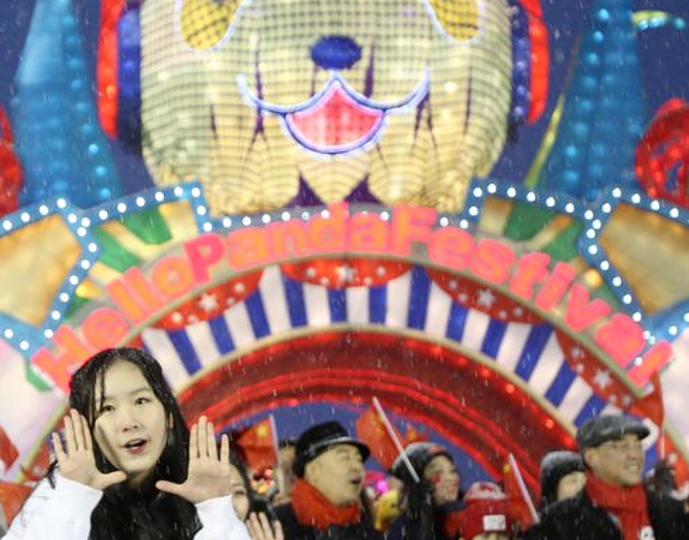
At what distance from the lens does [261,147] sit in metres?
17.4

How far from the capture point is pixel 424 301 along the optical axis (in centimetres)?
1694

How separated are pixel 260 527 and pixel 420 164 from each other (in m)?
13.6

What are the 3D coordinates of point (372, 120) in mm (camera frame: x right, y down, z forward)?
(300, -1628, 17405)

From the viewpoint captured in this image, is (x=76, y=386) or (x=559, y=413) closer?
(x=76, y=386)

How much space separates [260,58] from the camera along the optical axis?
56.3ft

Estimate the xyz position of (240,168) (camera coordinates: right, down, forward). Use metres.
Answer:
(-1.15, -1.11, 17.53)

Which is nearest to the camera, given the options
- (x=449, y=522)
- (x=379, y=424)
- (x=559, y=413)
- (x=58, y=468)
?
(x=58, y=468)

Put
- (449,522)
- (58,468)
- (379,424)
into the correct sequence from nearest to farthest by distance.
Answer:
(58,468)
(449,522)
(379,424)

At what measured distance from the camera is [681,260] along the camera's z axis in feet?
56.7

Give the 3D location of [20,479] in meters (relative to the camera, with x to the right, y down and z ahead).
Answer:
(-3.18, 2.06, 15.52)

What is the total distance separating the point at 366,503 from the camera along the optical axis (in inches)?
325

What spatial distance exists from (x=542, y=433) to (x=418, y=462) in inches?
383

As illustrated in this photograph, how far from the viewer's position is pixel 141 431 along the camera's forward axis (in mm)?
3225

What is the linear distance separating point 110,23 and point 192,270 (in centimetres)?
390

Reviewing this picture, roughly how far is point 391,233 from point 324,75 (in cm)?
204

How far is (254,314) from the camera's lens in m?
17.0

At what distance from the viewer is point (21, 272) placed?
17.0m

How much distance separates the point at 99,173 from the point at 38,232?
1946 millimetres

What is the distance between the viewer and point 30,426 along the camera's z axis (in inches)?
629

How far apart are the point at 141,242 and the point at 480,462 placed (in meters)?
4.92

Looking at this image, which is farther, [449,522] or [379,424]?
[379,424]

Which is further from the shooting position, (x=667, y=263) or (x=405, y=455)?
(x=667, y=263)
